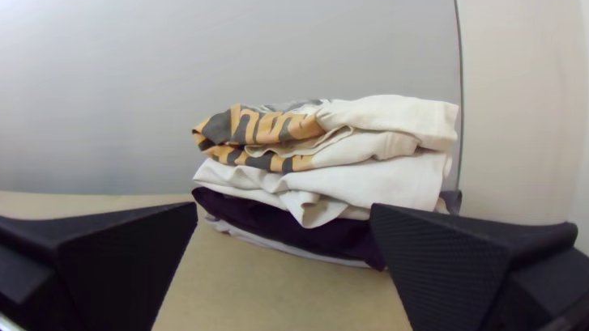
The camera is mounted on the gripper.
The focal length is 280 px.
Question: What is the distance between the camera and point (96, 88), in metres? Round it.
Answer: About 0.59 metres

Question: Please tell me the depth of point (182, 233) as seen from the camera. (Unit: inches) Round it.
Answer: About 4 inches

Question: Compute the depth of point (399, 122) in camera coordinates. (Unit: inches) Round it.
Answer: About 10 inches

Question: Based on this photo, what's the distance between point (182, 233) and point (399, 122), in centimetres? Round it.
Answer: About 23 centimetres

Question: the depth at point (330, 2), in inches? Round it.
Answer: About 23 inches

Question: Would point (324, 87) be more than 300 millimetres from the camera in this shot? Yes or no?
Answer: Yes

